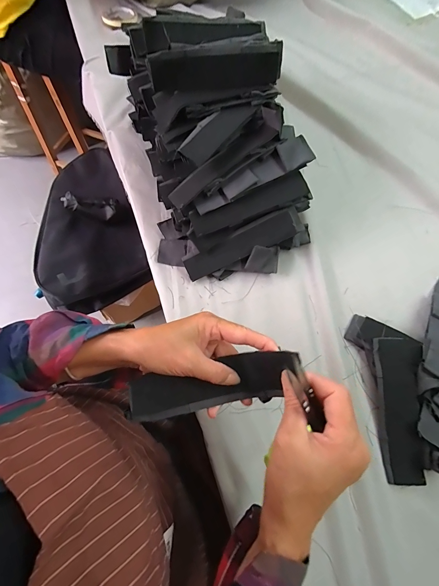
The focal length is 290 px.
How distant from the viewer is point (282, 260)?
497mm

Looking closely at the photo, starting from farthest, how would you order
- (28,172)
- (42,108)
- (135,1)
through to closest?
(28,172) > (42,108) > (135,1)

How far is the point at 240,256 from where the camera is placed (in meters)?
0.462

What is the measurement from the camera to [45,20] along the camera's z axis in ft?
2.819

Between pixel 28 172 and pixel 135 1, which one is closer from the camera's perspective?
pixel 135 1

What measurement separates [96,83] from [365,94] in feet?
2.103

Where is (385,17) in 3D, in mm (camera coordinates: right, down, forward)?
(463, -768, 806)

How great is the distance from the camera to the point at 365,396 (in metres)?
0.415

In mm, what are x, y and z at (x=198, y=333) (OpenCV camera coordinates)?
(-20, 39, 275)

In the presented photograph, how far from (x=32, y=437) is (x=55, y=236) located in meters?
0.811

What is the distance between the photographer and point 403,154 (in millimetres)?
653

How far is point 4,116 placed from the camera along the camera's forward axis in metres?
1.291

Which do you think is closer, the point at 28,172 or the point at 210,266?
the point at 210,266

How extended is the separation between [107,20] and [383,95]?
728mm

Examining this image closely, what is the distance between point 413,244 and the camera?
0.522 metres

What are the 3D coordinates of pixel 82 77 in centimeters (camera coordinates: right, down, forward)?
(-32.9, -51.5, 69.1)

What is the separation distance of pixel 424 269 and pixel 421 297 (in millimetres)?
59

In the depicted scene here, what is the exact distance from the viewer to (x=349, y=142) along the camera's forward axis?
59.6cm

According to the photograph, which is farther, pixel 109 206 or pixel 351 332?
pixel 109 206

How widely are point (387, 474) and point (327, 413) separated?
0.814 feet

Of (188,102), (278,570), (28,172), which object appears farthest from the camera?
(28,172)

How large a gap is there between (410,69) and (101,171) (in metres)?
0.886

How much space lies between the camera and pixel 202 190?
1.385ft
